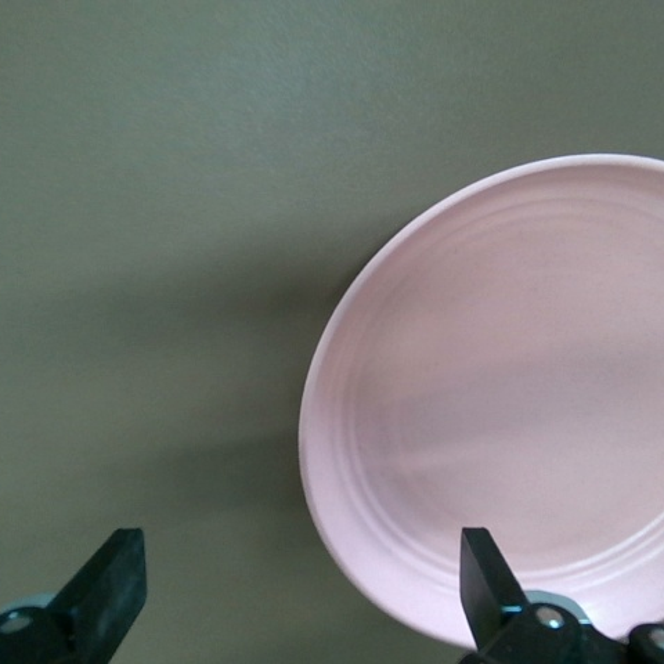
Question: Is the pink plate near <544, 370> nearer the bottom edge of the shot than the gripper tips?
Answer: No.

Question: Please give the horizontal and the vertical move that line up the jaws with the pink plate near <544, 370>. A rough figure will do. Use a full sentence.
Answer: Aiming the tool tip at the pink plate near <544, 370> without moving forward requires 93mm to the right and 45mm up.

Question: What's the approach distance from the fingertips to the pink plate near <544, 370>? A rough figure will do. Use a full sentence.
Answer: The remaining forward travel before the fingers are even with the pink plate near <544, 370> is 54mm.

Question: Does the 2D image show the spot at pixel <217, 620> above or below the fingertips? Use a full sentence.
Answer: In the 2D image, the spot at pixel <217, 620> is below the fingertips.

